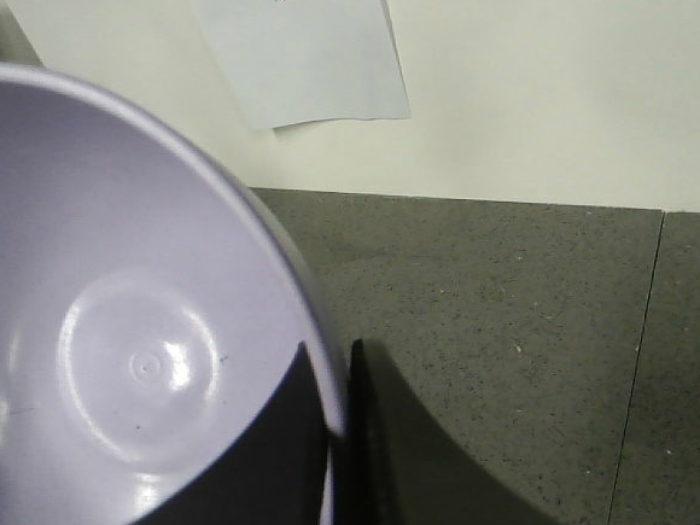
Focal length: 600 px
Prompt: As seen in the photo, which lies farther from the camera: the surface at (204, 164) or the surface at (623, 486)?
Response: the surface at (623, 486)

Prompt: As seen in the photo, which lies farther from the camera: the surface at (583, 80) or the surface at (203, 461)?
Response: the surface at (583, 80)

Prompt: As seen in the photo, which lies farther from the camera: the surface at (612, 80) or the surface at (153, 327)?
Response: the surface at (612, 80)

Prompt: The surface at (213, 240) — depth?
Response: about 137 mm

Prompt: How far apart, point to point, are the surface at (623, 486) and the surface at (213, 240)?
Response: about 390 mm

